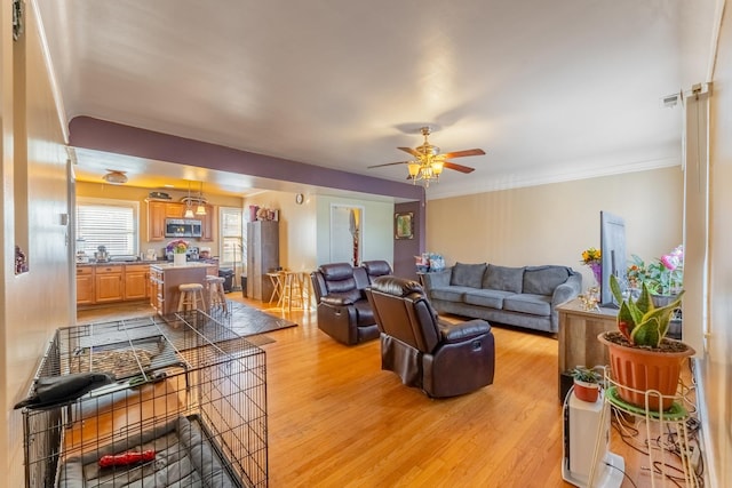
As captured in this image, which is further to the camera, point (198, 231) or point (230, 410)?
point (198, 231)

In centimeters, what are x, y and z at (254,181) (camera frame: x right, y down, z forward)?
(-161, -91, 449)

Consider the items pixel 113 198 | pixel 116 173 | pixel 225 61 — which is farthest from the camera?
pixel 113 198

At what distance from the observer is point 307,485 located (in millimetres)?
1723

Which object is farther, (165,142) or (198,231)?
(198,231)

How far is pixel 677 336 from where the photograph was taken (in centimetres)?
290

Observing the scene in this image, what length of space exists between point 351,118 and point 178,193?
6169 mm

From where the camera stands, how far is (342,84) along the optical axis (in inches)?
95.3

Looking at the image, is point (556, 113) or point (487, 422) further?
point (556, 113)

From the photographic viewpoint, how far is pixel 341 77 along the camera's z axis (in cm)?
232

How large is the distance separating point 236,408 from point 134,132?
294 centimetres

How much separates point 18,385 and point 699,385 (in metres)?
3.15

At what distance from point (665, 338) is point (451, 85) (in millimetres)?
2069

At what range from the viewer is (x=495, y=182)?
5695 mm

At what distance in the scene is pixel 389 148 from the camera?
4.07 m

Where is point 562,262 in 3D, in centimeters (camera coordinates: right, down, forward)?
(315, 29, 501)

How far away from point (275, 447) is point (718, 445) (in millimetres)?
2185

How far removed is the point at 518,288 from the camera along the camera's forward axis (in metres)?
5.07

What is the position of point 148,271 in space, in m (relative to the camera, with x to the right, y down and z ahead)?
(-4.62, 0.58, 6.61)

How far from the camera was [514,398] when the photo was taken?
2625mm

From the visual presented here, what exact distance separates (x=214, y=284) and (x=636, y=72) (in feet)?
19.6

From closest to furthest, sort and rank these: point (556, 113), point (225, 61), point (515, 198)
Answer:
point (225, 61) → point (556, 113) → point (515, 198)

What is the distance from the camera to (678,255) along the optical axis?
2.29m
